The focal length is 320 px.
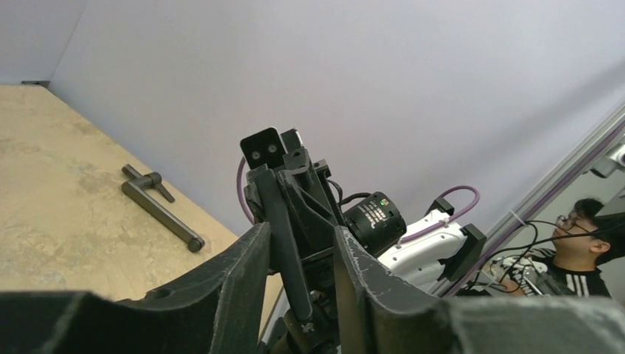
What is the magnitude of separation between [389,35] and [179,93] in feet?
1.543

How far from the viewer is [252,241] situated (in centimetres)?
11.6

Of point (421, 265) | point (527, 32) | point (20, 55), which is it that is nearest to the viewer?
point (421, 265)

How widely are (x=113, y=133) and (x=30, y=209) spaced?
34.6 centimetres

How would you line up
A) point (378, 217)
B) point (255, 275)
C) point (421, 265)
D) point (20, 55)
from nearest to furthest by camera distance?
point (255, 275), point (378, 217), point (421, 265), point (20, 55)

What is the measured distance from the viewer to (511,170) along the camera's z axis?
25.46 inches

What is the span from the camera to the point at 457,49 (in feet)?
2.018

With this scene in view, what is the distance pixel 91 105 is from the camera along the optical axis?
76.6cm

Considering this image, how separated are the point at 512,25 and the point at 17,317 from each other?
75.4 cm

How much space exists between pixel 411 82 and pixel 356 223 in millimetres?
424

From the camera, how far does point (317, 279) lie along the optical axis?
0.305m

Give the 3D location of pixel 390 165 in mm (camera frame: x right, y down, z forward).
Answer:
(169, -25, 687)

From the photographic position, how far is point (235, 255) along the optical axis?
103 millimetres

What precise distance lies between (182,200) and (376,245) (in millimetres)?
531

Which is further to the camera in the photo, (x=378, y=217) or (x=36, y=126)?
(x=36, y=126)

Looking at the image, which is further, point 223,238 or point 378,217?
point 223,238

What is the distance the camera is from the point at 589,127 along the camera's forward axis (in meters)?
0.605

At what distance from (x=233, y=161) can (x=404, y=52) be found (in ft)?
1.426

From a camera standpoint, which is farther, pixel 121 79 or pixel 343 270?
pixel 121 79

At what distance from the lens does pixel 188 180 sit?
0.765 meters

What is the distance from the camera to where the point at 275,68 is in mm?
677

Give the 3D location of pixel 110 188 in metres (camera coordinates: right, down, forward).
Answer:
(-0.380, 0.021, 0.604)

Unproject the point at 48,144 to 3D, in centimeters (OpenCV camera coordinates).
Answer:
(-48.9, -6.1, 59.5)
